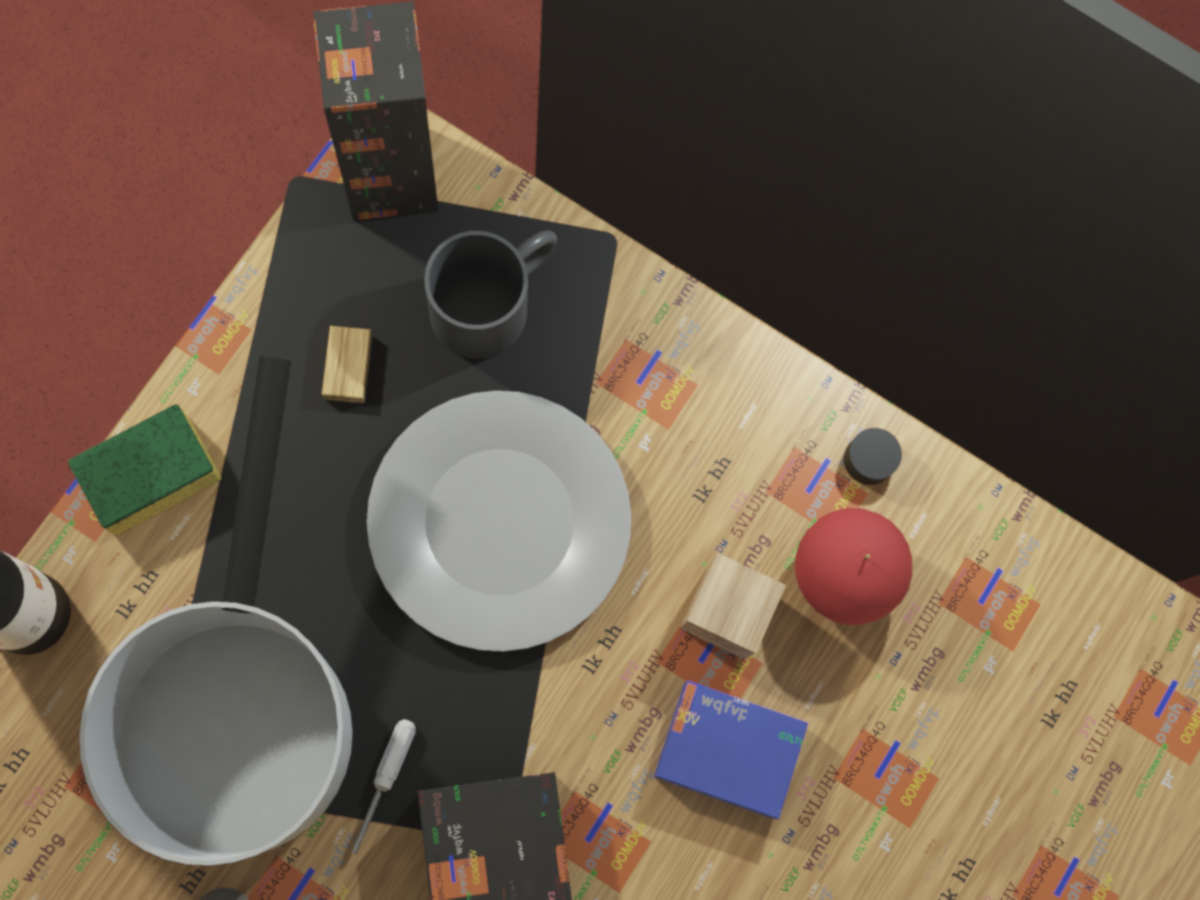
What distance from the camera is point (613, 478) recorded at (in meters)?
1.20

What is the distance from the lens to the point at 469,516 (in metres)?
1.20

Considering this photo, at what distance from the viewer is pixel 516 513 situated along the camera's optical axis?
119.9 cm

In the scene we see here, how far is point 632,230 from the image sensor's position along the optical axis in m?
2.03

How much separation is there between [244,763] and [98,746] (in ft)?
0.35

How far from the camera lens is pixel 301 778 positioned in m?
1.15

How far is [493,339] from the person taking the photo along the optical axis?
46.64 inches

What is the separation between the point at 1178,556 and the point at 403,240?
1104mm

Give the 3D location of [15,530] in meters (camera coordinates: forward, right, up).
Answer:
(2.087, -0.750, -0.103)

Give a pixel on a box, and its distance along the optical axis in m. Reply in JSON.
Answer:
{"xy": [377, 108], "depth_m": 1.057}

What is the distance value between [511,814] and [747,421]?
0.34m

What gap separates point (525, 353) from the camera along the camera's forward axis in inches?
48.42

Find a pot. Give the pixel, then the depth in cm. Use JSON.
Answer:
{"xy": [220, 702], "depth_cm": 115.8}

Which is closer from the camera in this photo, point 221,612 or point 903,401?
point 221,612

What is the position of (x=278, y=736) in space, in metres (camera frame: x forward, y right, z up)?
(1.155, -0.228, -0.204)

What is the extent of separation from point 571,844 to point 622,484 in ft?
0.85

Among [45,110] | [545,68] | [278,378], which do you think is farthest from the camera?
[45,110]

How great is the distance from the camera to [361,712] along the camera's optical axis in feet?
3.82

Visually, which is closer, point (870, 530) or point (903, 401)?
point (870, 530)
